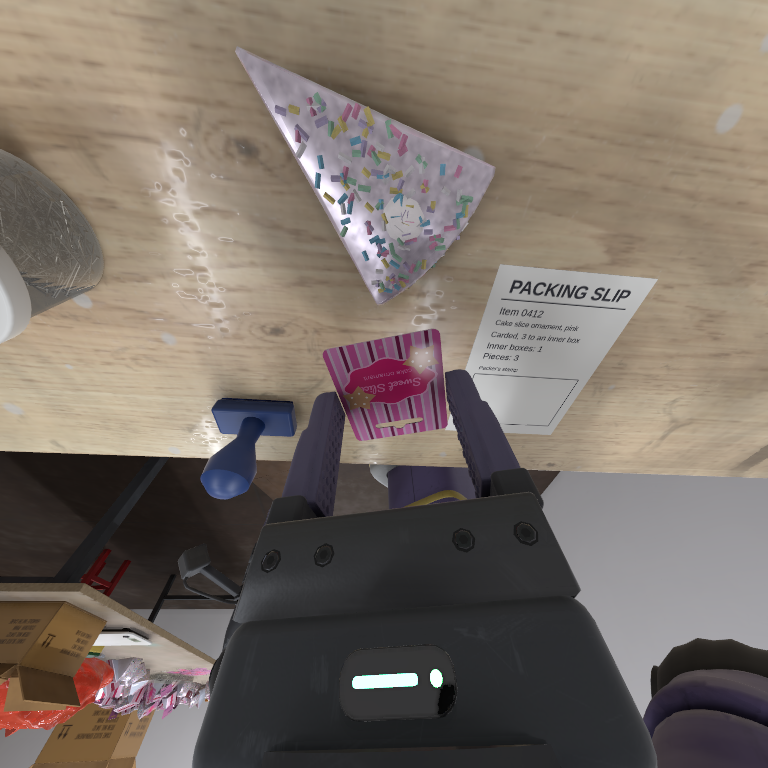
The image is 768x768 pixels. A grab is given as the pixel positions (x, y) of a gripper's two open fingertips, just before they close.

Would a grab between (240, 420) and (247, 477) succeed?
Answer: Yes

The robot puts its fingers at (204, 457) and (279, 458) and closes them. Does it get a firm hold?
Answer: Yes

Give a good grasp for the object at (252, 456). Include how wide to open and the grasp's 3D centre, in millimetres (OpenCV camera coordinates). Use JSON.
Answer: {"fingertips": [[205, 453], [274, 451]], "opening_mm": 49, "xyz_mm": [-104, 49, 195]}

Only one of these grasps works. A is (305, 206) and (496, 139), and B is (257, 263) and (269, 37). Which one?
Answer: A

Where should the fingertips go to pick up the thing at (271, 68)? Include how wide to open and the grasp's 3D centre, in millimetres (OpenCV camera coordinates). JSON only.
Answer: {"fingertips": [[315, 230], [490, 116]], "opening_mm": 89, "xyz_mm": [5, -94, 124]}

